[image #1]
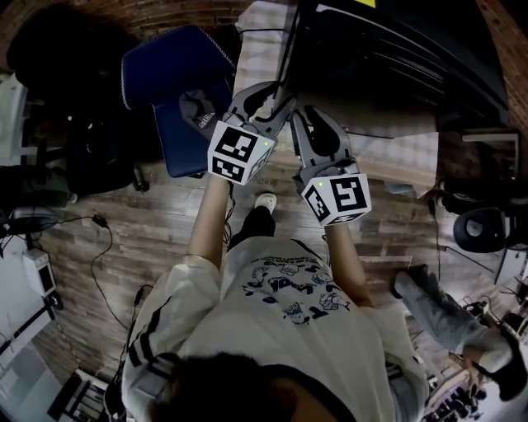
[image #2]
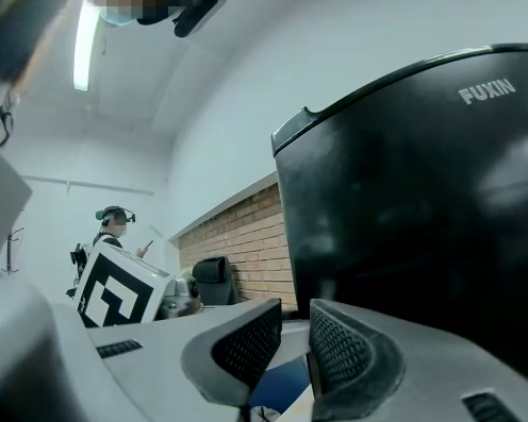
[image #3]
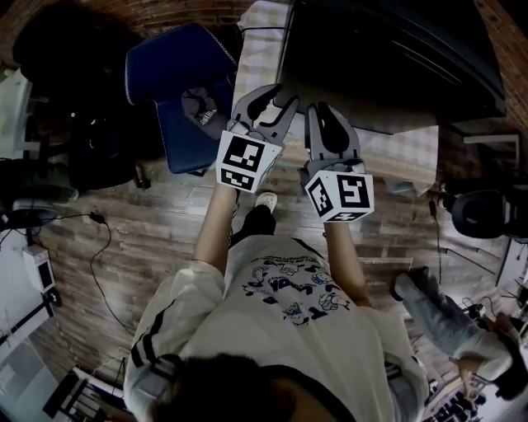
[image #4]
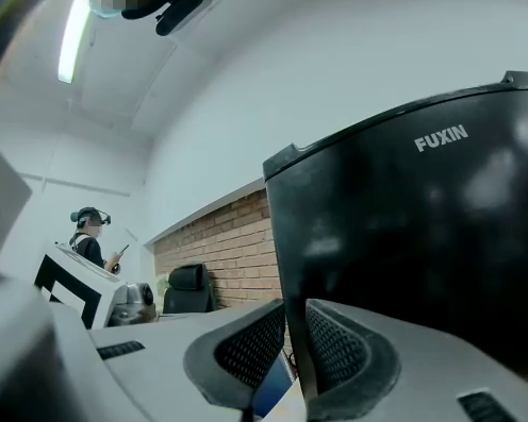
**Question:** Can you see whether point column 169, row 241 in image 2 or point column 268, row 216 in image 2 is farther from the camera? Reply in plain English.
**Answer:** point column 169, row 241 in image 2

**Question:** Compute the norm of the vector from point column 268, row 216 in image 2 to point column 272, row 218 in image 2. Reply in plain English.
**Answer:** Estimated: 2.6 cm.

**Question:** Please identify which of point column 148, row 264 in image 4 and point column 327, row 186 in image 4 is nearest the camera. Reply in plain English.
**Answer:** Point column 327, row 186 in image 4, by the look of it.

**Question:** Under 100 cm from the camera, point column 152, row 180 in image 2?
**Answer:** no

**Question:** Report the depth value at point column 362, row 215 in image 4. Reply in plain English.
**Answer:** Close to 12.4 cm.

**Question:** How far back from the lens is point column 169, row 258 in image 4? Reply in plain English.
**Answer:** About 163.1 cm from the camera.

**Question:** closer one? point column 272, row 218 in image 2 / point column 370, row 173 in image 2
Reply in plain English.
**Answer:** Point column 370, row 173 in image 2.

